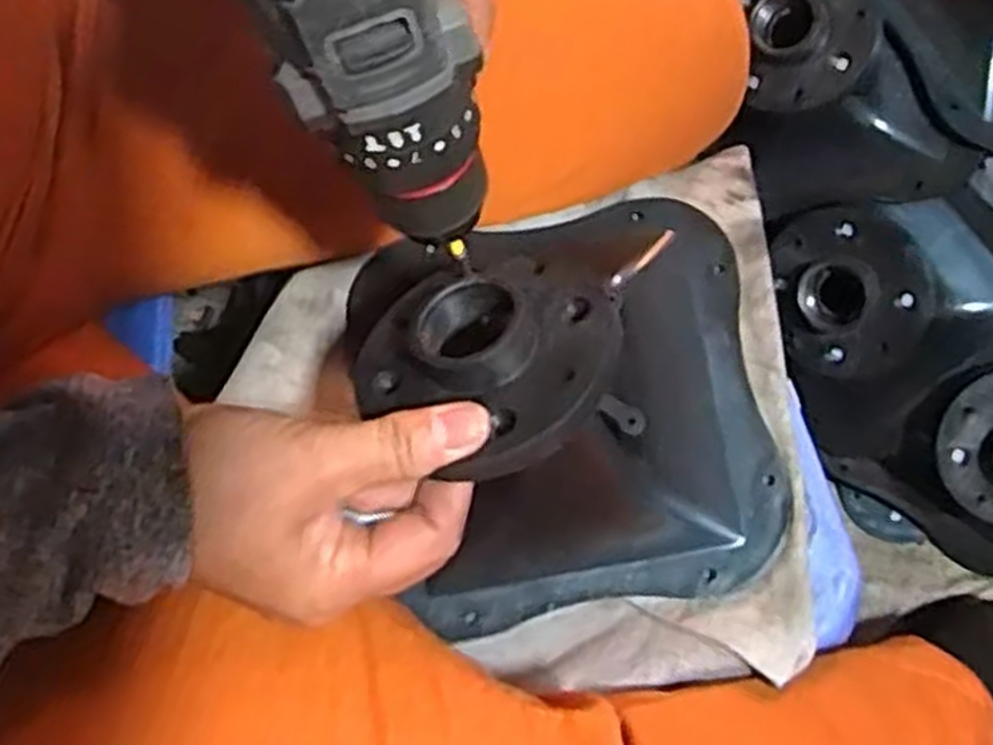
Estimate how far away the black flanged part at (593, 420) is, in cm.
40.3
